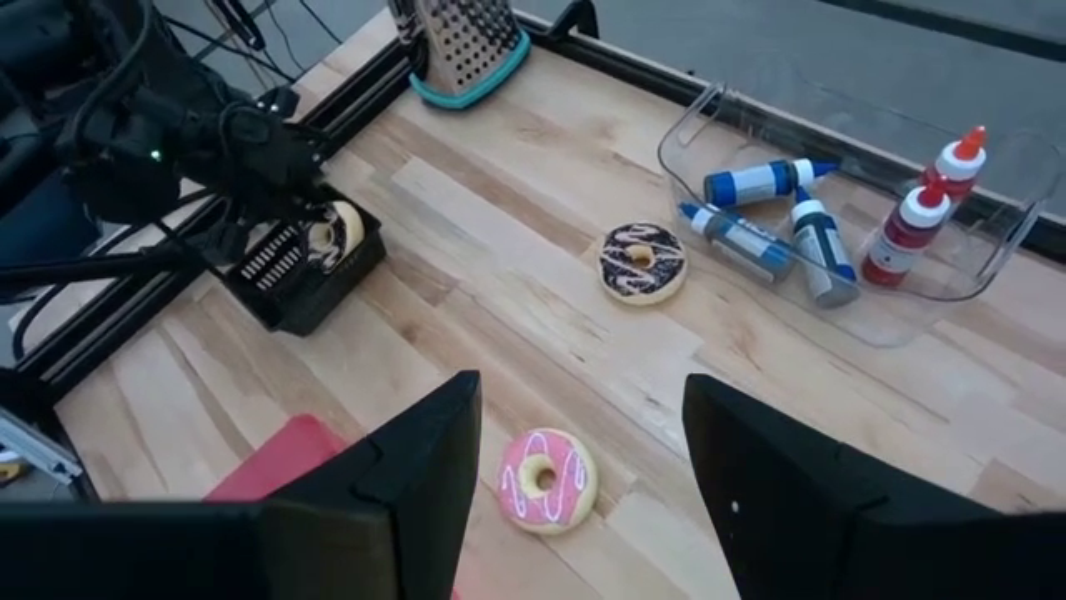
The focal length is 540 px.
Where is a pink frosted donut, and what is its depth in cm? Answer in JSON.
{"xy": [550, 510], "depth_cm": 41.7}
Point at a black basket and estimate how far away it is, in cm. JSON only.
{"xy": [290, 294], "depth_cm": 59.5}
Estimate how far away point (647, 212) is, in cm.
56.2
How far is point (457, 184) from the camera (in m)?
0.64
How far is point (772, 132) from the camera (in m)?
0.56
